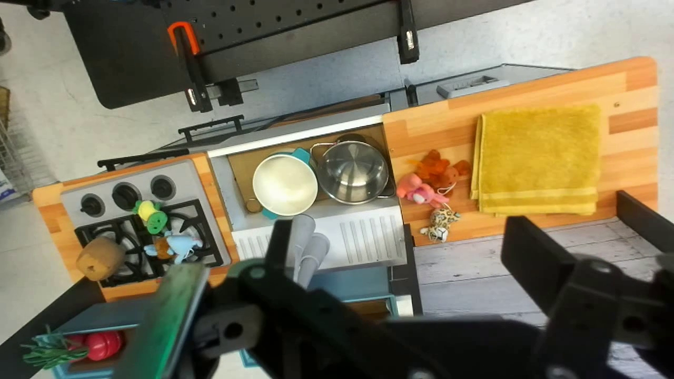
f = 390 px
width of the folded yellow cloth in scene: 19.0cm
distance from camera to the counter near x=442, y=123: 62.5cm
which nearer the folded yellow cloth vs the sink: the folded yellow cloth
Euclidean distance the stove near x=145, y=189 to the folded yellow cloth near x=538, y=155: 68.6cm
